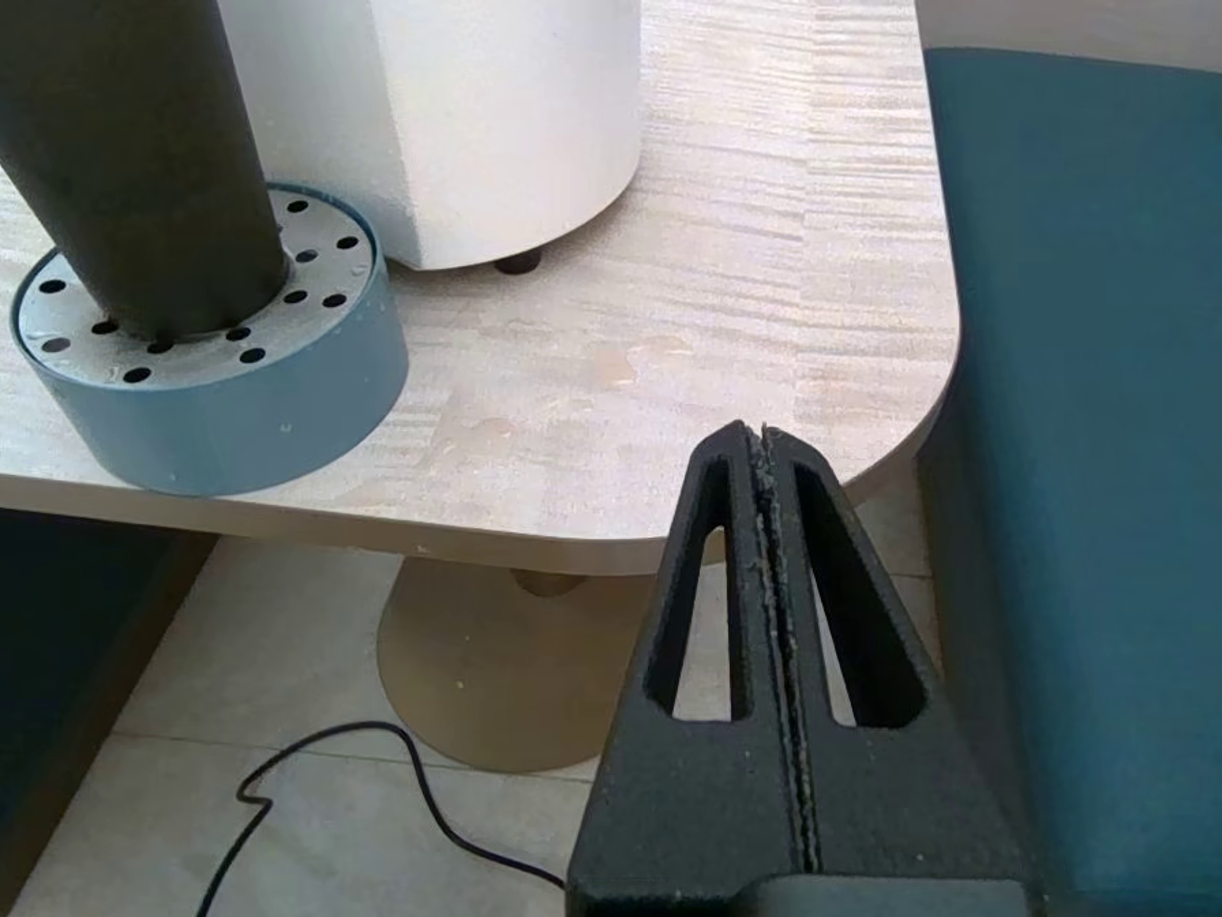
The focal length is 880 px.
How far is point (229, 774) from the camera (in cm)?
91.1
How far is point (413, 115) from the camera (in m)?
0.317
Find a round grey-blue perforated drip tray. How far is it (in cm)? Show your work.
Pixel: (212, 414)
Opposite edges: (56, 400), (391, 299)
Span in the image = √((391 − 56)² + (400 − 299)²) = 350 px
Actual span ≈ 11.0 cm
Depth = focal length × actual span ÷ span in the image = 880 × 11.0 ÷ 350 = 27.7 cm
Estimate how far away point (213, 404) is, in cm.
27.0
